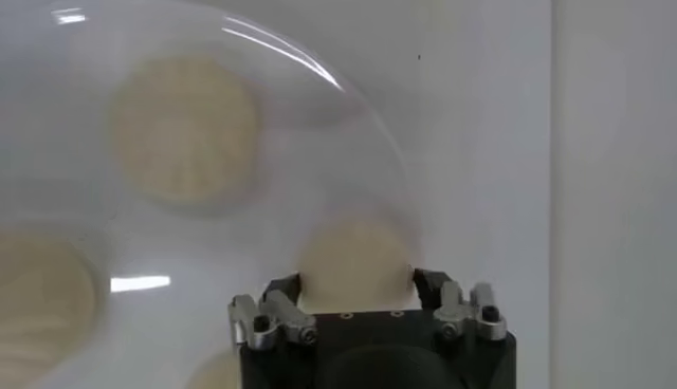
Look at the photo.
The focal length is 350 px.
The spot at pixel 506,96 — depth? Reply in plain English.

The estimated depth of the spot at pixel 506,96 from the camera is 34 cm.

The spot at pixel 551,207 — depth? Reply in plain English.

The estimated depth of the spot at pixel 551,207 from the camera is 36 cm.

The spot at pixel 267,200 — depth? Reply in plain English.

The estimated depth of the spot at pixel 267,200 from the camera is 25 cm.

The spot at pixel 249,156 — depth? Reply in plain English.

The estimated depth of the spot at pixel 249,156 from the camera is 24 cm.

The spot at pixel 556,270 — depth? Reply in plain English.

The estimated depth of the spot at pixel 556,270 from the camera is 36 cm.

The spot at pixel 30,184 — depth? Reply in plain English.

The estimated depth of the spot at pixel 30,184 from the camera is 22 cm.

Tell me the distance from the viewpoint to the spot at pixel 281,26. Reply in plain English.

The distance from the camera to the spot at pixel 281,26 is 25 cm.

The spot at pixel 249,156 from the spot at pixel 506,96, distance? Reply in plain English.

The 3D distance between the spot at pixel 249,156 and the spot at pixel 506,96 comes to 25 cm.

